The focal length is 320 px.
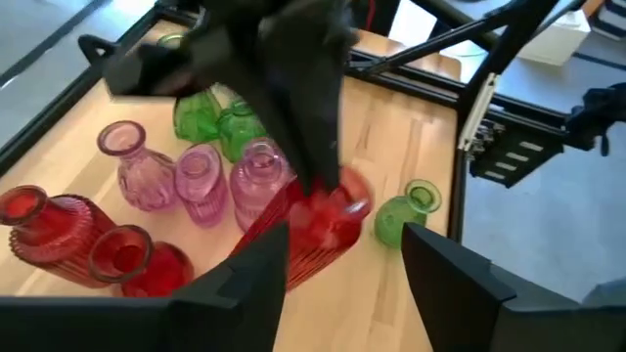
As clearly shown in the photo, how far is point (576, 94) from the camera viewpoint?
6.886ft

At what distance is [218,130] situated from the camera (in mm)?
390

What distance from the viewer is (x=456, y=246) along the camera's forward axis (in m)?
0.085

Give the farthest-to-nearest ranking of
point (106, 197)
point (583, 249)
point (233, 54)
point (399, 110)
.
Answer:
point (583, 249)
point (399, 110)
point (106, 197)
point (233, 54)

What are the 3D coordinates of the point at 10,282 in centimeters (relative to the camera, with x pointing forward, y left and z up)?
(42.6, 41.5, -13.9)

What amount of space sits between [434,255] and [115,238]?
234 millimetres

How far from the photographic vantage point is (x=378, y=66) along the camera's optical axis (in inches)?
26.32

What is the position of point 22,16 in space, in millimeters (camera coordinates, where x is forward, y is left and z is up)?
(1911, 1780, 993)

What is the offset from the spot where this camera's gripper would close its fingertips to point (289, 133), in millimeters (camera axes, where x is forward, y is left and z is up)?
(36, 22, 40)

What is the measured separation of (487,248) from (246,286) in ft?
5.251

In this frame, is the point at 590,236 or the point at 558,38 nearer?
the point at 590,236

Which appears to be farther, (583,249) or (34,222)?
(583,249)

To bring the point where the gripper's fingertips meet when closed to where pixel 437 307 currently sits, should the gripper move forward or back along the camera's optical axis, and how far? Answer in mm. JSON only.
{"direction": "back", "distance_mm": 28}

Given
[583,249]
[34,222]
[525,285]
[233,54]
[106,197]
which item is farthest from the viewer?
[583,249]

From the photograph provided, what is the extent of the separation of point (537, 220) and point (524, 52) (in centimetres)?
136.1

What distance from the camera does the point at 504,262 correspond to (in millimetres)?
1400

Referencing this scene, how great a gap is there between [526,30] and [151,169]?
598 mm

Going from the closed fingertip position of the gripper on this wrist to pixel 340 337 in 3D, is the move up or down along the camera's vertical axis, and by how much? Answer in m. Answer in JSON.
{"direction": "down", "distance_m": 0.202}

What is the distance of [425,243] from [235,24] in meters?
0.116

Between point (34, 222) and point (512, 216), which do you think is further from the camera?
point (512, 216)

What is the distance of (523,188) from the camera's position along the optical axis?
1623mm

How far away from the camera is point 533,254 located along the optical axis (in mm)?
1437

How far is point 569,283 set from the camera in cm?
138.4

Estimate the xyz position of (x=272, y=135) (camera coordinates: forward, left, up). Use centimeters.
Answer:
(14.7, 2.0, 2.0)

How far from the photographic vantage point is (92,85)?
60.9cm

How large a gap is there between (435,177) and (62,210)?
1.819 ft

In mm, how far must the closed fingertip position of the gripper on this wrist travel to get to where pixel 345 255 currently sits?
406
